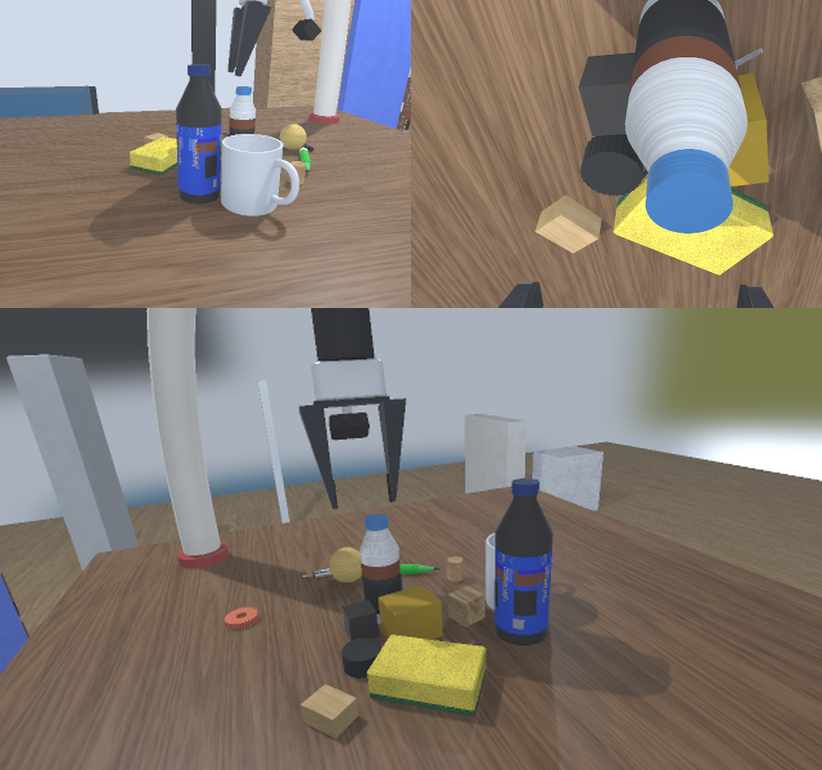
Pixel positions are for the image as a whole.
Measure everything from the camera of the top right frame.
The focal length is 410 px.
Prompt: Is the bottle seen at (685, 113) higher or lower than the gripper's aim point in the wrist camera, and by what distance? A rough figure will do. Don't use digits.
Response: Five centimetres up

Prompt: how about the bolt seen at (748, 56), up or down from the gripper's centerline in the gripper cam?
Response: Up

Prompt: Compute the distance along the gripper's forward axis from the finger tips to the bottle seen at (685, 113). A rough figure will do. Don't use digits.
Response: Four centimetres

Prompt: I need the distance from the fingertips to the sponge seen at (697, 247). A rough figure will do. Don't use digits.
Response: Twenty-one centimetres

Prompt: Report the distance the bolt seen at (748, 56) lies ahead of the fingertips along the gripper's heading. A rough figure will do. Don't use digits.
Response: Sixteen centimetres

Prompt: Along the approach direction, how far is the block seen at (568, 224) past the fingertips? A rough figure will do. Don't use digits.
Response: Seventeen centimetres

